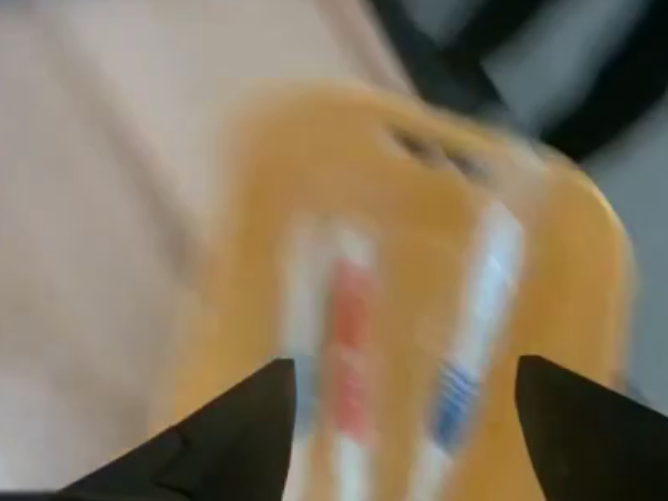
**Sweeping the red-and-white toothbrush at pixel (x=348, y=361) farther from the white-blue toothbrush at pixel (x=468, y=361): fingers go on which side of the red-and-white toothbrush at pixel (x=348, y=361), left or right, in the camera view?
[A] left [B] right**
B

**In the camera's view, which way would the red-and-white toothbrush at pixel (x=348, y=361) need to slide to line up with the white-blue toothbrush at pixel (x=468, y=361): right or left?
[A] right [B] left**
A

